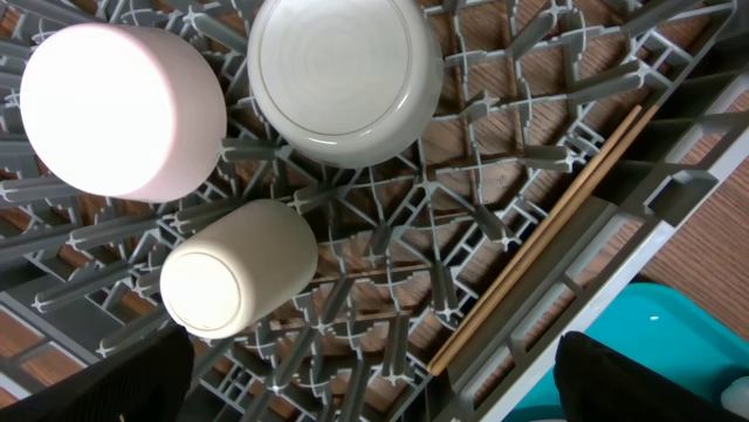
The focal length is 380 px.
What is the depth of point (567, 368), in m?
0.091
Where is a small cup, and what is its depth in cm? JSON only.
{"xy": [242, 265], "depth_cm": 20.2}
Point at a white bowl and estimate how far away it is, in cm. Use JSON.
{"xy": [344, 54], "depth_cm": 19.8}
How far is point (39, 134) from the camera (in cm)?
22.2
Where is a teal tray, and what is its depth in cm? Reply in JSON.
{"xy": [653, 326], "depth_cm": 29.4}
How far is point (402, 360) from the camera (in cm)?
25.7
